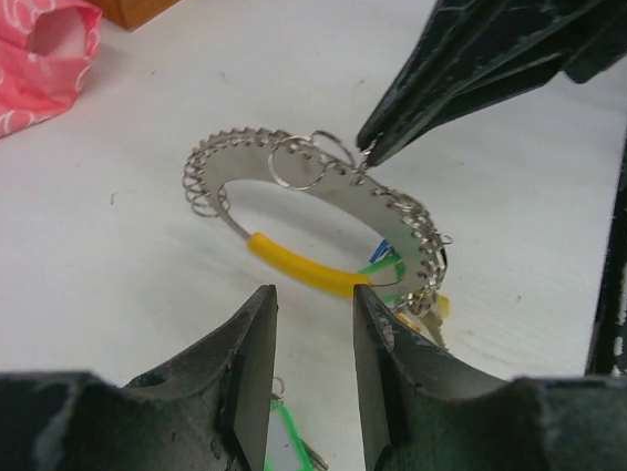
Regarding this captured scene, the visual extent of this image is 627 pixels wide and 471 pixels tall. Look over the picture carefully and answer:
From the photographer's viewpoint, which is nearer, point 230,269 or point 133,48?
point 230,269

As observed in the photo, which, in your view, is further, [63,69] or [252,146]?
[63,69]

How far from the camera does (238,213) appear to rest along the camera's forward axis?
0.284 meters

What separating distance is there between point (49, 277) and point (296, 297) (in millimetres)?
147

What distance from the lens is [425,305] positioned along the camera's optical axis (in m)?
0.204

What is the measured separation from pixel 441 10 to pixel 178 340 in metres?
0.202

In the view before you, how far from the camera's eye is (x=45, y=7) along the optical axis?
289 mm

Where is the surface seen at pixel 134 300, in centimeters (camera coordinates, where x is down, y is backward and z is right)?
(3.8, -25.1, -10.3)

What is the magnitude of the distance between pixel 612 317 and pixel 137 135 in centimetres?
33.5

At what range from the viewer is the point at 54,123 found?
321 mm

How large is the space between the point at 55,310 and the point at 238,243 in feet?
0.361

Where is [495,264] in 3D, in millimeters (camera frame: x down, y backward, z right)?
(18, -268, 114)

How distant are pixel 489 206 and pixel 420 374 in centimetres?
24.1

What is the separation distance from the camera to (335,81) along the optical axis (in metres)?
0.351

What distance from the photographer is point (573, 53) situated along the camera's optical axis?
0.142 m

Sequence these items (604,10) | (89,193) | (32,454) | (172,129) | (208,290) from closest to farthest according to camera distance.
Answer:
(32,454), (604,10), (208,290), (89,193), (172,129)

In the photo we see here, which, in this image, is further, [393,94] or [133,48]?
[133,48]

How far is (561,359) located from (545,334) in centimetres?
1.6

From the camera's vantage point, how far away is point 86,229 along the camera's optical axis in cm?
27.4

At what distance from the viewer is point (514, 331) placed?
0.807 ft

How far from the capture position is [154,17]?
389mm

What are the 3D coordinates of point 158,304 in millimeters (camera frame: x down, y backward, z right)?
(40, -250, -89)

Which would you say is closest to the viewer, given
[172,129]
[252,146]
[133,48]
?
[252,146]
